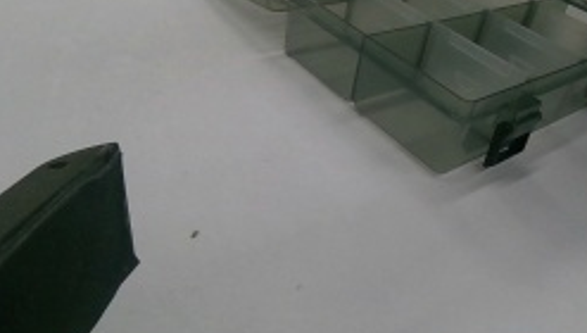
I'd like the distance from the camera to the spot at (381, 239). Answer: about 20.2cm
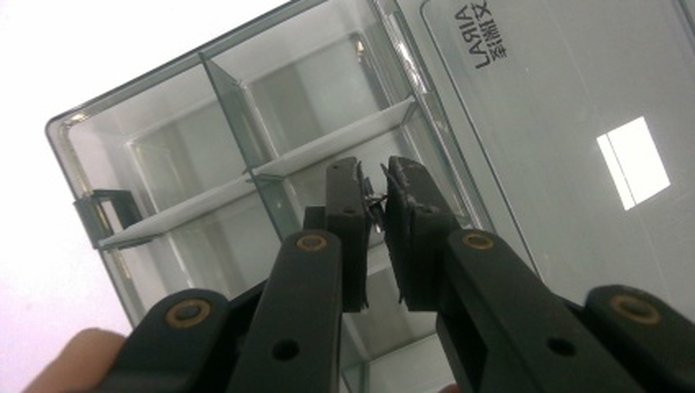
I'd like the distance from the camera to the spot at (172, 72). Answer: about 13.1cm
